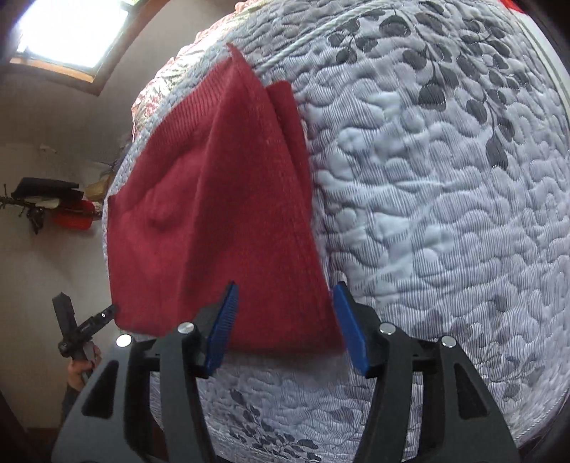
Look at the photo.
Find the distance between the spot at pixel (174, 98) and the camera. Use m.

0.247 meters.

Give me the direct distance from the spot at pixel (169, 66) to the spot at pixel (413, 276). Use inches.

Around 53.5 inches.

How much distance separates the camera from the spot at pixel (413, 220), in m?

It's roughly 0.128 meters from the lens.

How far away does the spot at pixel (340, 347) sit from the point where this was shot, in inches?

Approximately 6.0 inches.

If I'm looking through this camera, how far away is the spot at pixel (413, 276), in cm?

13.2 centimeters from the camera.

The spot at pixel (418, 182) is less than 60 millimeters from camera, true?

No.

